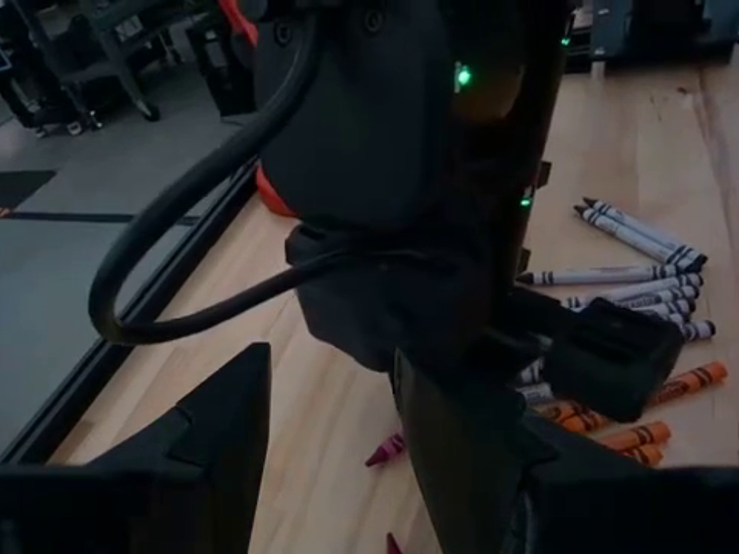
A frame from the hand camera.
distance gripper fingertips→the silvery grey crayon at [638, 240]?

From the fingertips, the distance to the silvery grey crayon at [638, 240] comes to 29.6 centimetres.

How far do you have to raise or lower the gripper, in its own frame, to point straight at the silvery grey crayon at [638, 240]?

The up/down move of the end effector in its own frame that lines it up with the silvery grey crayon at [638, 240] is 2.8 centimetres down.

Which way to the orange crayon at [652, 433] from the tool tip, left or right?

To bring the tool in line with the orange crayon at [652, 433], nudge it right.

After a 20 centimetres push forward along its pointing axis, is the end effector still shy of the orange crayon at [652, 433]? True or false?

False.

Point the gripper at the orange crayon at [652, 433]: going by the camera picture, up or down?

To line up on the orange crayon at [652, 433], the camera view shows the gripper should go down.

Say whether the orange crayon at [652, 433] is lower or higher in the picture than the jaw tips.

The orange crayon at [652, 433] is lower in the picture.

